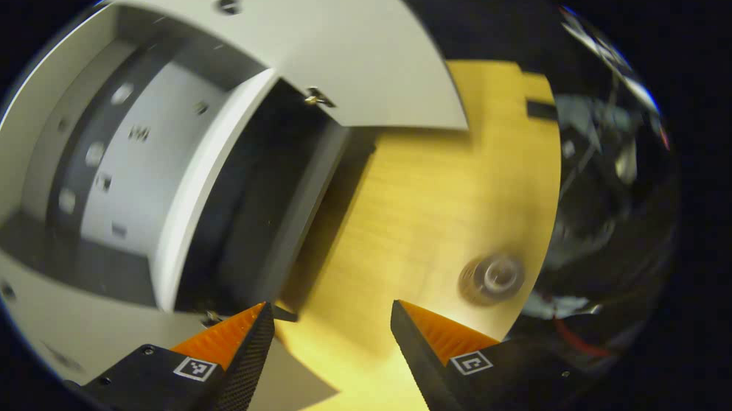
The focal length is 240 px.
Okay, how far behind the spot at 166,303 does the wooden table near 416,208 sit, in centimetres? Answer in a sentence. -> The difference in camera distance, the wooden table near 416,208 minus the spot at 166,303, is 19.1 cm.
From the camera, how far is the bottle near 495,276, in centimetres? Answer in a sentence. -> Measured from the camera, the bottle near 495,276 is 29.7 cm away.
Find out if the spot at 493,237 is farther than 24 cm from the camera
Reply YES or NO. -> YES
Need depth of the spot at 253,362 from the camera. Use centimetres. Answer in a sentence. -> The distance between the lens and the spot at 253,362 is 8.1 cm.
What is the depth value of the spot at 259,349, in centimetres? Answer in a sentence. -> The camera is separated from the spot at 259,349 by 9.4 cm.
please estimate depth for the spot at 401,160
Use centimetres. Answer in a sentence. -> The distance from the camera to the spot at 401,160 comes out to 46.4 cm.
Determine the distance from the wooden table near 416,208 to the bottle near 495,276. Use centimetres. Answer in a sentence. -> The straight-line distance between the wooden table near 416,208 and the bottle near 495,276 is 18.8 cm.
